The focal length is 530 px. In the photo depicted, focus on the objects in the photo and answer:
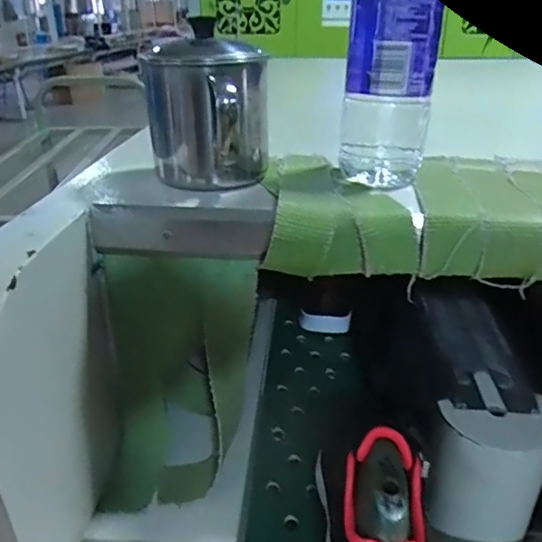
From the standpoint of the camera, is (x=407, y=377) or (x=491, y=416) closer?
(x=491, y=416)

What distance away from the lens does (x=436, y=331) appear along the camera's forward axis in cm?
56.5

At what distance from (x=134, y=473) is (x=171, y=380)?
73 mm

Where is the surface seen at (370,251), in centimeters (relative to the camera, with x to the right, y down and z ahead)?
(6.2, -1.2, 32.8)

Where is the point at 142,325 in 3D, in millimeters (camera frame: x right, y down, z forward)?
(-92, 39, 375)

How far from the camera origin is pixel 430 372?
526 mm

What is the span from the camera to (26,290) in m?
0.267

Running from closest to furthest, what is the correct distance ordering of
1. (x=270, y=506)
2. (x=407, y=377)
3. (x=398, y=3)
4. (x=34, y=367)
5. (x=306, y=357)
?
(x=34, y=367) < (x=398, y=3) < (x=270, y=506) < (x=407, y=377) < (x=306, y=357)

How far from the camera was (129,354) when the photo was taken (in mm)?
383

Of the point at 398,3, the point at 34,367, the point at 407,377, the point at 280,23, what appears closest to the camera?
the point at 34,367

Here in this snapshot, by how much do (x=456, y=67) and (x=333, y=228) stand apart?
34.37 inches

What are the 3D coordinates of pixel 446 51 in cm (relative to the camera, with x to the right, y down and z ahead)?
(55.3, -69.0, 165.4)

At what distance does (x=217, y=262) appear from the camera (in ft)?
1.166

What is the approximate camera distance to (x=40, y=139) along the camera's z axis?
1287mm

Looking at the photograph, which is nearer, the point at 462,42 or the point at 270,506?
the point at 270,506

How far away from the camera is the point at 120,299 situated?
0.371 metres

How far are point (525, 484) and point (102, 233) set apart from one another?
0.399 meters

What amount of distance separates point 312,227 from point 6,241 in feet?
0.579

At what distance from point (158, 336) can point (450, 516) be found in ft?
1.018

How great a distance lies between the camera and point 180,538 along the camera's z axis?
35.3cm

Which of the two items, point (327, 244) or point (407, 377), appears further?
point (407, 377)

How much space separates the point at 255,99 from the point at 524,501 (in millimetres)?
402

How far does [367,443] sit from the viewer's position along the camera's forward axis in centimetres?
37.4
